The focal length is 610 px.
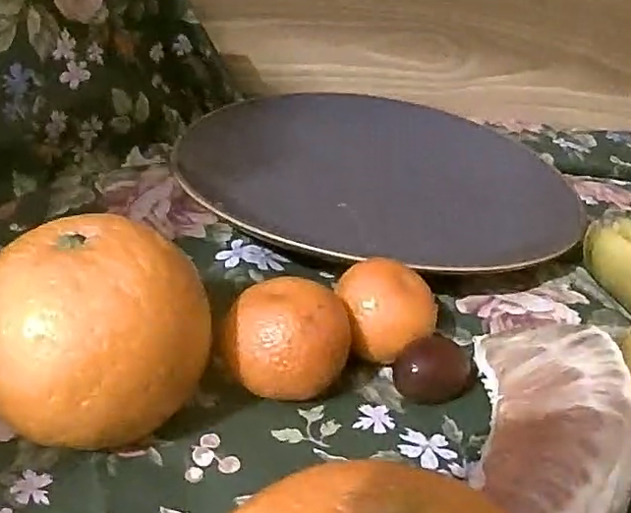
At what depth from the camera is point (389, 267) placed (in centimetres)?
19.2

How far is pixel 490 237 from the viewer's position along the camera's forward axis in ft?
0.849

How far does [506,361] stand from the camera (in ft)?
0.593

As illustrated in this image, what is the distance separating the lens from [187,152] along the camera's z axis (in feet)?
0.904

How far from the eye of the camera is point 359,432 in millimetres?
161

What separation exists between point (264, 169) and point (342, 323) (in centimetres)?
13.8

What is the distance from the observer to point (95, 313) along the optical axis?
0.132 meters

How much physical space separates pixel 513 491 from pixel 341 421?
0.054 meters

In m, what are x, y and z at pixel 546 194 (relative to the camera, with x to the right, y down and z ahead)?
(0.115, -0.035, 0.291)

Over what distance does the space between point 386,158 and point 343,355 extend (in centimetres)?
17.4

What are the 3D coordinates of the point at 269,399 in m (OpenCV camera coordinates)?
(-0.013, 0.041, 0.170)

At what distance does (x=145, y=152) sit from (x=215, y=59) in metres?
0.068

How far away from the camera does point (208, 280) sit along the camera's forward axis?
0.223 m

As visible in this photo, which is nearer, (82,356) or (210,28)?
(82,356)

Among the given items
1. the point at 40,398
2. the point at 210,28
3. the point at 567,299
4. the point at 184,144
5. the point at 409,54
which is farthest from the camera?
the point at 409,54

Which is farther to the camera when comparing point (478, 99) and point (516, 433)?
point (478, 99)

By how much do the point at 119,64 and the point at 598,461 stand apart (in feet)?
0.935

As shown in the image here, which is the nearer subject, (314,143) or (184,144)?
(184,144)

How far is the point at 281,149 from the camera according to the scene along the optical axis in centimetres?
30.9

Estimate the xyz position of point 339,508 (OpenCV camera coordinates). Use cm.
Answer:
(0.3, 3.8, 8.7)

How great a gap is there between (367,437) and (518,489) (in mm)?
46

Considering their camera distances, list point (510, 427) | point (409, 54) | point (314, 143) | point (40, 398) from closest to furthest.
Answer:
point (40, 398) → point (510, 427) → point (314, 143) → point (409, 54)

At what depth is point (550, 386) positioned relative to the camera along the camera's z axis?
15.9cm
